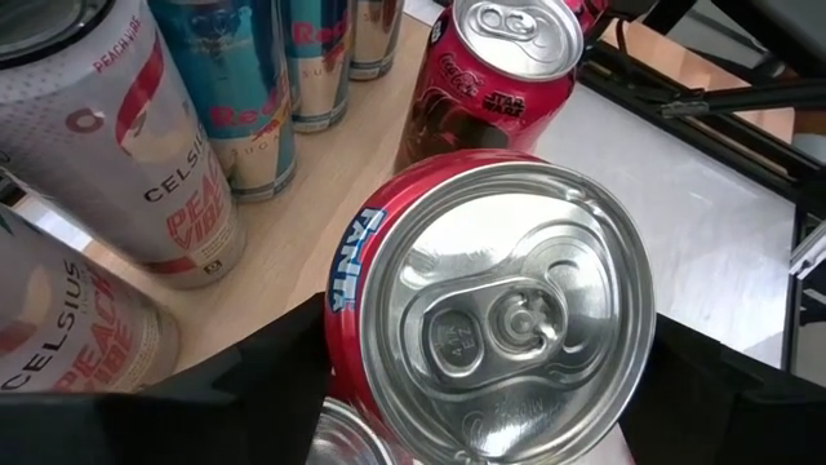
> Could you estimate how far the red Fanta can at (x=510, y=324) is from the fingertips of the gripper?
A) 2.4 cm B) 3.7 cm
B
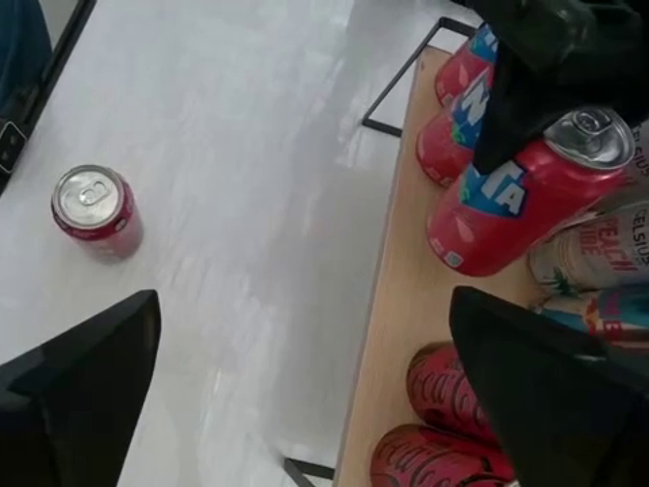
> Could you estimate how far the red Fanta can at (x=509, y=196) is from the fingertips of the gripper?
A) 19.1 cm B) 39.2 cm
A
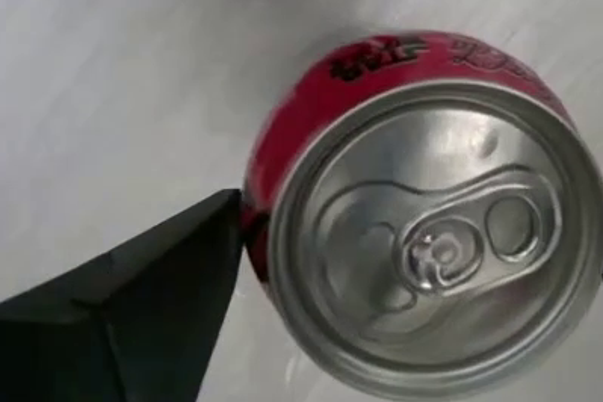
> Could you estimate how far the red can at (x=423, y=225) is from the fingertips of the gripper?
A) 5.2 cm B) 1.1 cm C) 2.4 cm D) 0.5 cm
C
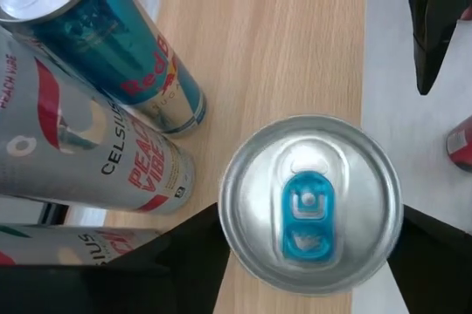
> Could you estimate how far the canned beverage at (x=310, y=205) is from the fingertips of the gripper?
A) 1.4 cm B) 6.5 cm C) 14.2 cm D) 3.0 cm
D
